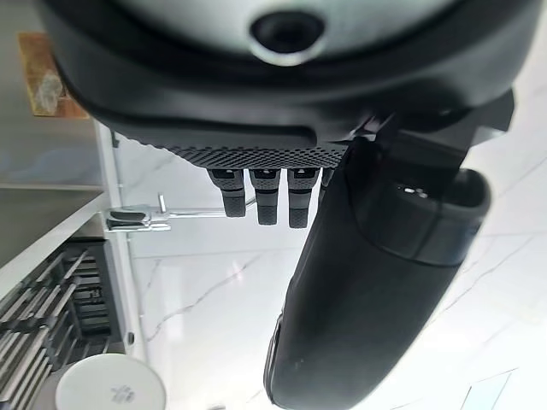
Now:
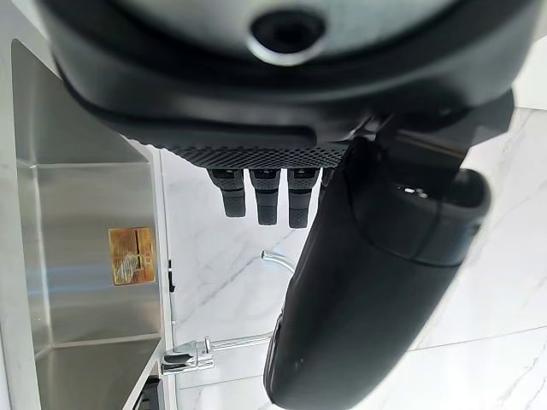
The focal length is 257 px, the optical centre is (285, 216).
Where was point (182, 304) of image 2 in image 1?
[131, 166]
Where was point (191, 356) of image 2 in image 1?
[145, 215]
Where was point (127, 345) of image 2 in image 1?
[59, 192]
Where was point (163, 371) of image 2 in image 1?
[111, 229]
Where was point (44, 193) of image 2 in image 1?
out of view
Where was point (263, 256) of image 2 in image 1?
hidden
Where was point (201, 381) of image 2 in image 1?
[158, 251]
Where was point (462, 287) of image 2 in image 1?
hidden
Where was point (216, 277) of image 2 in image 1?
hidden
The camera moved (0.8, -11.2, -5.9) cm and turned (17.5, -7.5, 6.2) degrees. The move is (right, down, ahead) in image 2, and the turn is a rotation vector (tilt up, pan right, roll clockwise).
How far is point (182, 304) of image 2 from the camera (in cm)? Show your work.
In image 1: (131, 166)
Lens distortion: small
With the camera's turn undone = (131, 166) rotated by (-17.5, 7.5, -6.2) degrees = (174, 260)
Parallax in y = 260 - 304 = -44 px
Pixels from centre = 260 - 216 = 44 px
Depth = (focal length * move down - pixels from centre * move ahead) / parallax = (257 * (-11.2) - 44 * (-5.9)) / (-44) = (-2878.4 - (-259.6)) / (-44) = -2618.8 / (-44) = 59.5 cm
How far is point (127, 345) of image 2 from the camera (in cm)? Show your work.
In image 1: (59, 192)
Lens distortion: small
With the camera's turn undone = (59, 192) rotated by (-17.5, 7.5, -6.2) degrees = (110, 291)
Parallax in y = 291 - 345 = -54 px
Pixels from centre = 291 - 216 = 75 px
Depth = (focal length * move down - pixels from centre * move ahead) / parallax = (257 * (-11.2) - 75 * (-5.9)) / (-54) = (-2878.4 - (-442.5)) / (-54) = -2435.9 / (-54) = 45.1 cm
